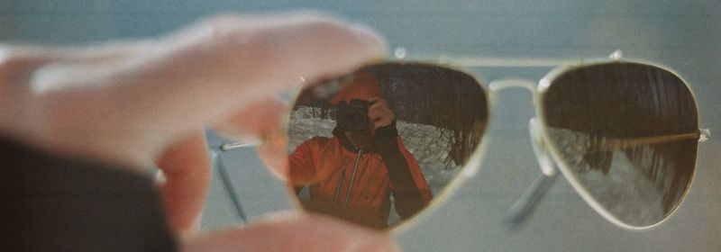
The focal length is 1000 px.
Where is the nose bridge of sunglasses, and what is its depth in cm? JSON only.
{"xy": [513, 85], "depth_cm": 30.8}
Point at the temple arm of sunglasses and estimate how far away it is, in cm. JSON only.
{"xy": [552, 170], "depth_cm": 30.7}
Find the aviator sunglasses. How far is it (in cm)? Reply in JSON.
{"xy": [448, 120], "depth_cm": 28.8}
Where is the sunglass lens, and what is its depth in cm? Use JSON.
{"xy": [383, 140], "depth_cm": 28.1}
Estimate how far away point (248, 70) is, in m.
0.278
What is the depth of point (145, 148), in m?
0.272
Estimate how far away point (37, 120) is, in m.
0.268
